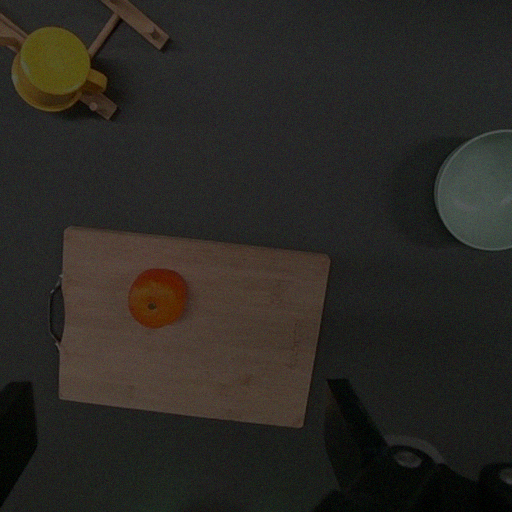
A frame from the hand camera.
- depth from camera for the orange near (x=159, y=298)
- 570 millimeters
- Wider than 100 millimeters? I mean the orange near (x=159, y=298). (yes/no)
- no
